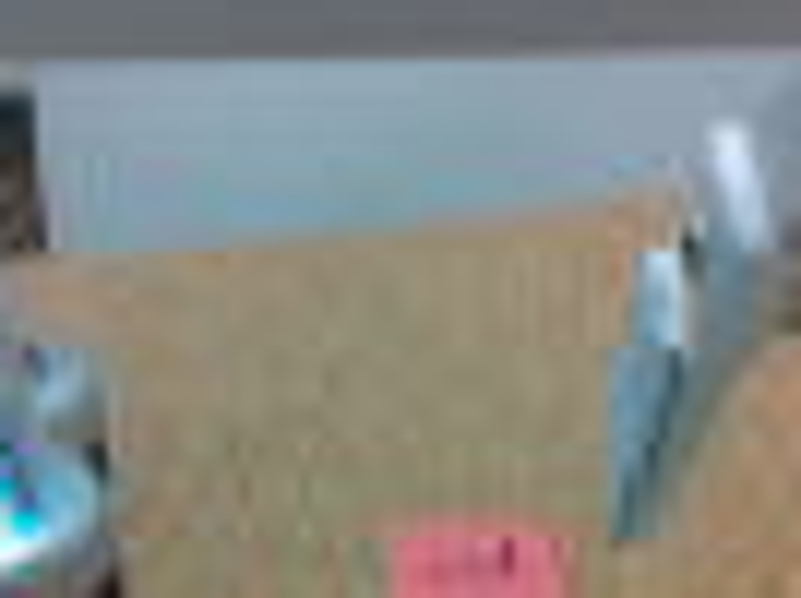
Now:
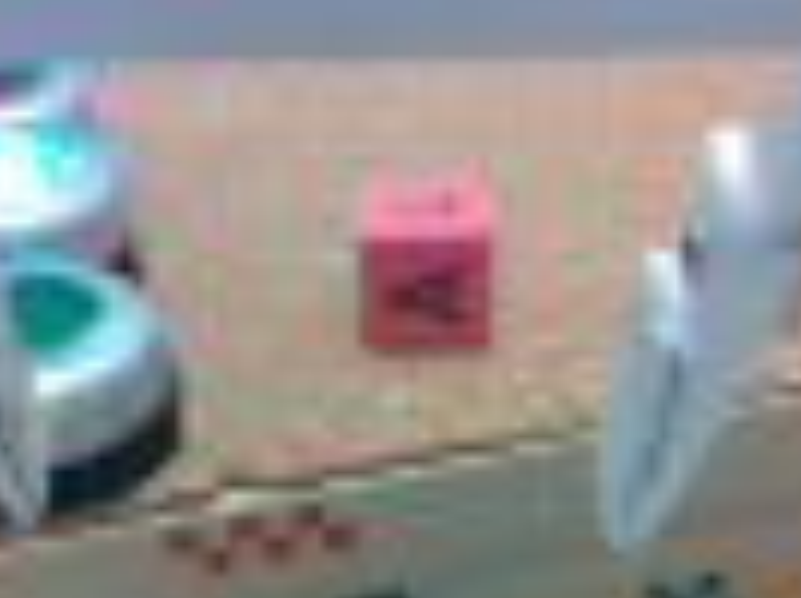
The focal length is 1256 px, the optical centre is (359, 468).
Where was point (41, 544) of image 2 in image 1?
out of view
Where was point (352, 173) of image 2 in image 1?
[399, 481]
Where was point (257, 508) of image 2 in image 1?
out of view
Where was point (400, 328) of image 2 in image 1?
out of view
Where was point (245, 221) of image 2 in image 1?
[265, 541]
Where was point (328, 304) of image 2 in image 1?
out of view
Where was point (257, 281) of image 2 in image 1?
out of view
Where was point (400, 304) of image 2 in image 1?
out of view
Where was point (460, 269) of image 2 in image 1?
out of view
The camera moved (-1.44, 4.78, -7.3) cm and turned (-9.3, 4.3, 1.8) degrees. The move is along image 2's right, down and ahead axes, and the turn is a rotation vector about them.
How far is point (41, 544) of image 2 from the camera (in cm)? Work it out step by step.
Match in image 1: out of view, so can't triangulate
Depth: about 30.1 cm
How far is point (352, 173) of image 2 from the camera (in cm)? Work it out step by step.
Match in image 1: (399, 481)
Lens distortion: small
Corrected for the turn = (399, 481) rotated by (9.3, -4.3, -1.8) degrees = (302, 276)
Disparity in y = 276 - 173 = 103 px
Pixels from centre = 276 - 468 = -192 px
Depth = (focal length * move down - pixels from centre * move ahead) / disparity = (1256 * 4.78 - (-192) * (-7.3)) / 103 = (6003.68 - 1401.6) / 103 = 4602.08 / 103 = 44.7 cm
